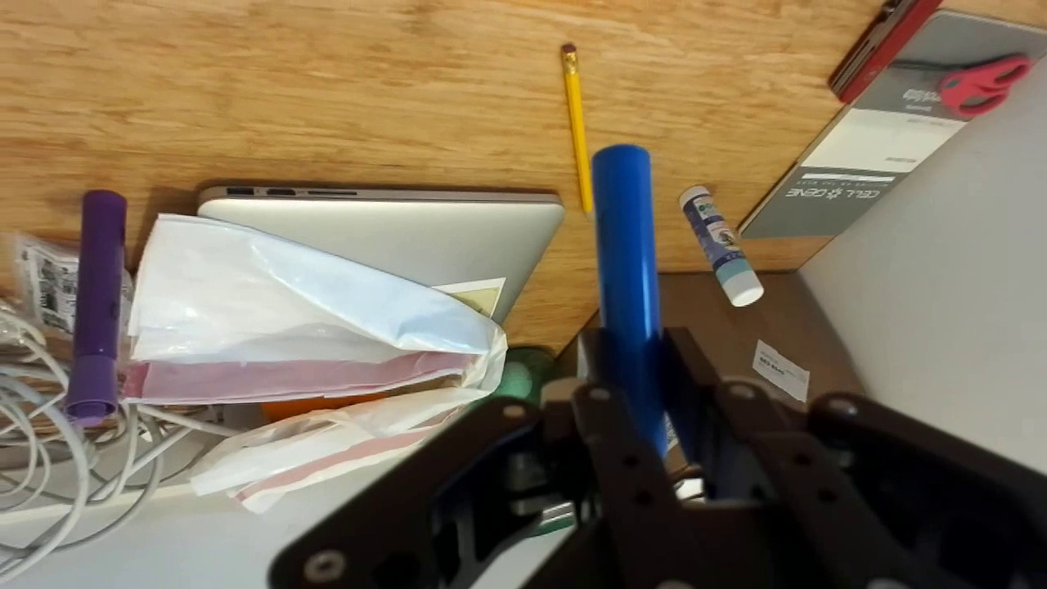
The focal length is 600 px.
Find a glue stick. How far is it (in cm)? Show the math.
Pixel: (720, 245)
Endpoints: (687, 190), (751, 303)
Span in the image = √((751 − 687)² + (303 − 190)²) = 130 px
Physical span ≈ 9.5 cm
Depth = focal length × physical span ÷ span in the image = 600 × 9.5 ÷ 130 = 43.8 cm
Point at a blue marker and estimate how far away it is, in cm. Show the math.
Pixel: (624, 236)
Endpoints: (600, 304), (658, 300)
Span in the image = √((658 − 600)² + (304 − 300)²) = 58 px
Physical span ≈ 1.5 cm
Depth = focal length × physical span ÷ span in the image = 600 × 1.5 ÷ 58 = 15.5 cm
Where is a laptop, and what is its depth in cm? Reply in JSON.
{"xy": [425, 226], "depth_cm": 36.8}
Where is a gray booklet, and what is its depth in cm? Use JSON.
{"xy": [887, 139], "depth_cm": 44.9}
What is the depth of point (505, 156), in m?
0.355
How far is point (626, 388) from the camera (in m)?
0.154
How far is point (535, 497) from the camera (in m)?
0.122
